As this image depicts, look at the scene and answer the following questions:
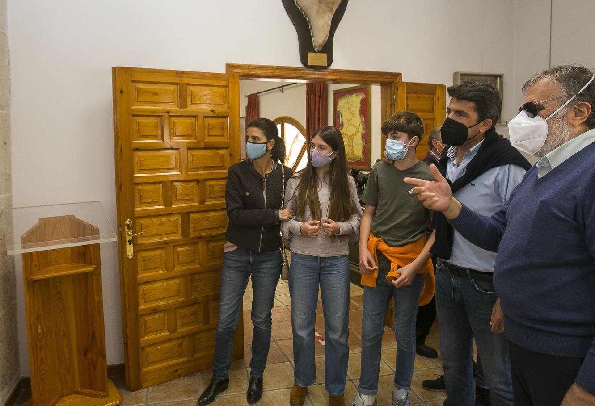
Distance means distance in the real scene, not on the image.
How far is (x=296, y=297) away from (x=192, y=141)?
4.13ft

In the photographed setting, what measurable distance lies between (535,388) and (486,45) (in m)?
3.46

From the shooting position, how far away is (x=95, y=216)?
2368mm

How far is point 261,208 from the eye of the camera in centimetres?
245

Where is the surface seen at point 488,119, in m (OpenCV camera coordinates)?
(0.85, -0.39, 1.88)

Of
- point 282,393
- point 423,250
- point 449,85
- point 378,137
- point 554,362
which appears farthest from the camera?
point 378,137

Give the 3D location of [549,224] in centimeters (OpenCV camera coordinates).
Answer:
(75, 6, 131)

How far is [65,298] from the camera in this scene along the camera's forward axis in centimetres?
243

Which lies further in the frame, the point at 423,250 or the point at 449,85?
the point at 449,85

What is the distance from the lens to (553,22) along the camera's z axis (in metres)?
3.69

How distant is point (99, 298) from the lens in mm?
2473

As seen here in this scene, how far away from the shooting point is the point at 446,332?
2.18 meters

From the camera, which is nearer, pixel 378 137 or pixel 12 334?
pixel 12 334

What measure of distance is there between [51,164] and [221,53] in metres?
1.46

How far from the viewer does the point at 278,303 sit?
431 centimetres

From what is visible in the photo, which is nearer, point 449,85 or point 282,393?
point 282,393

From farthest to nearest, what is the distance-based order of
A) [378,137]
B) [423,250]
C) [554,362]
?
1. [378,137]
2. [423,250]
3. [554,362]

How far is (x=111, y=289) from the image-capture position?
2.84 meters

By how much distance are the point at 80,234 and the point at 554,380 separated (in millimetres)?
2284

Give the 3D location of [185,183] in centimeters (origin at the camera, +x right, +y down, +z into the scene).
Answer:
(-80, -14, 272)

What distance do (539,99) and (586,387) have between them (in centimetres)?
86

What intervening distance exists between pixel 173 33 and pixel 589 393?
2886 mm

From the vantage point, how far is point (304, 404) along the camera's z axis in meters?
2.64
